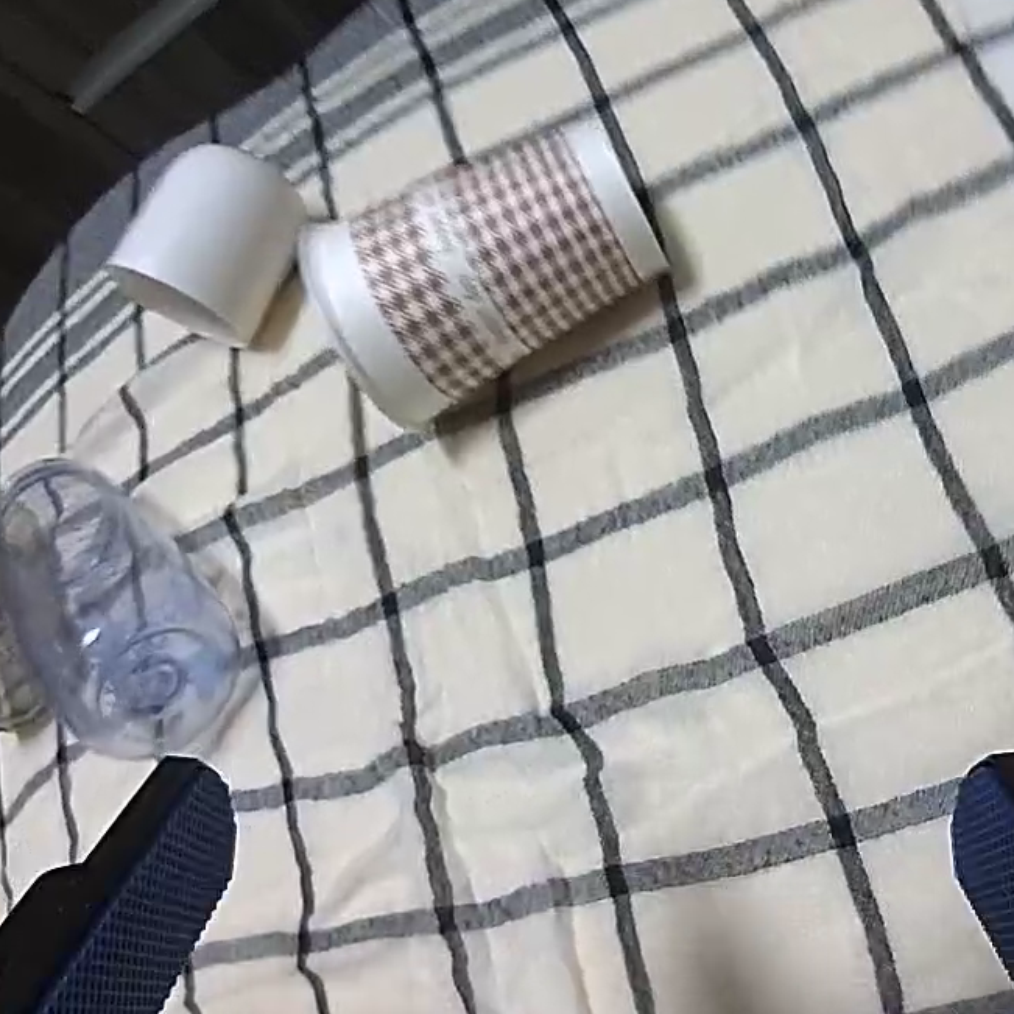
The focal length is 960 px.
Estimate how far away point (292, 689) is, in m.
0.30
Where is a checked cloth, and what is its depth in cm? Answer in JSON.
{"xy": [634, 672], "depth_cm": 25.5}
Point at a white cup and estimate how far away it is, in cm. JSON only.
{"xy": [209, 243], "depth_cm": 33.0}
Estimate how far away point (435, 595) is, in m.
0.29
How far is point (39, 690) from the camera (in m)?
0.29
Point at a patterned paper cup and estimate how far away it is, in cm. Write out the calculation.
Position in the image: (469, 271)
Edge pixels: (335, 344), (635, 195)
Size in the image = √((635 - 335)² + (344 - 195)²) = 335 px
True size ≈ 9.4 cm
Distance = focal length · true size / size in the image = 960 · 9.4 / 335 = 26.9 cm
